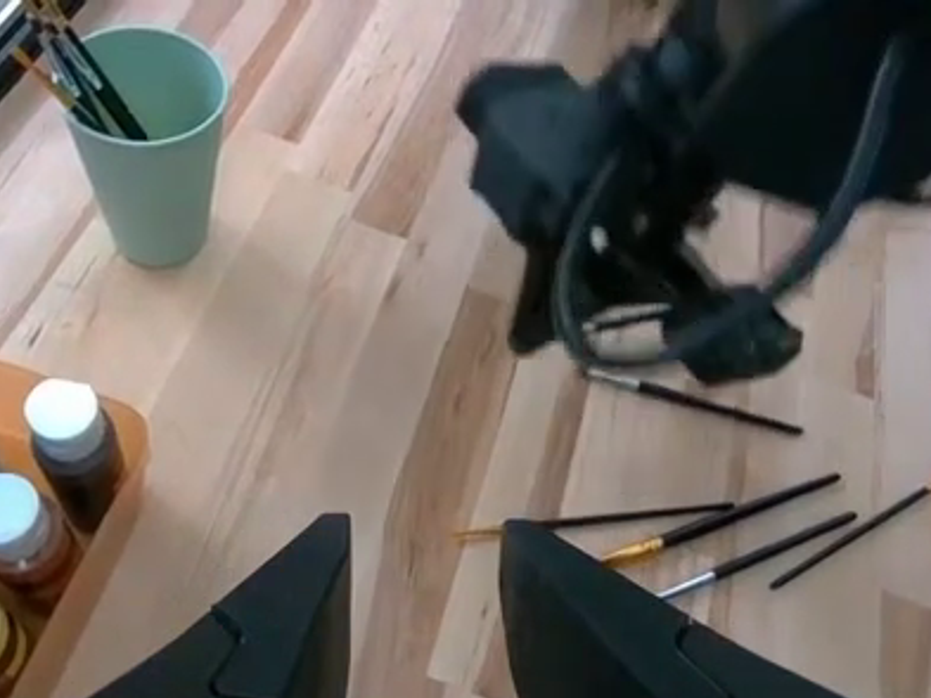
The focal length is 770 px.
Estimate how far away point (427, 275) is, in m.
0.471
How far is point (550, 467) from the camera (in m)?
0.424
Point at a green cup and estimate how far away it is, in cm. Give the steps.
Location: (152, 176)
Endpoints: (71, 135), (216, 157)
Span in pixels = √((216 - 71)² + (157 - 135)²) = 147 px
Actual span ≈ 6.8 cm
Distance = focal length · actual span / span in pixels = 770 · 6.8 / 147 = 35.6 cm
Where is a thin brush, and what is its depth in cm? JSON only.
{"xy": [894, 509], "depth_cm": 44.0}
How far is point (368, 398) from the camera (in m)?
0.427
